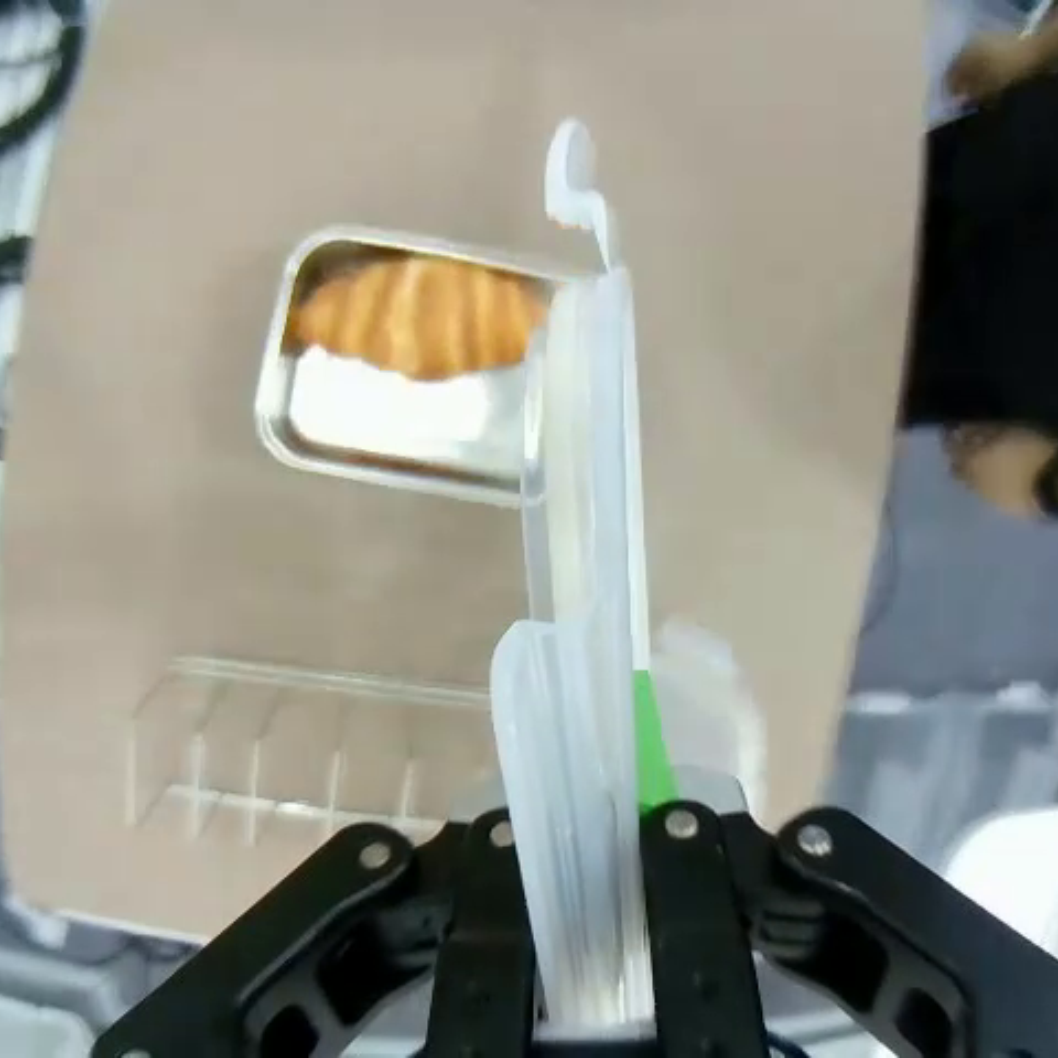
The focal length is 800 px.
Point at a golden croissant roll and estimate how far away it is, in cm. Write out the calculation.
Pixel: (422, 318)
Edges: (405, 374), (428, 259)
Span in the image = sqrt((428 - 405)^2 + (374 - 259)^2) = 117 px
Actual span ≈ 6.3 cm
Distance = focal length * actual span / span in the image = 800 * 6.3 / 117 = 43.1 cm
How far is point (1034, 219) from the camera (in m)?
0.501
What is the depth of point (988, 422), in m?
0.628
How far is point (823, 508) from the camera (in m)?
0.539
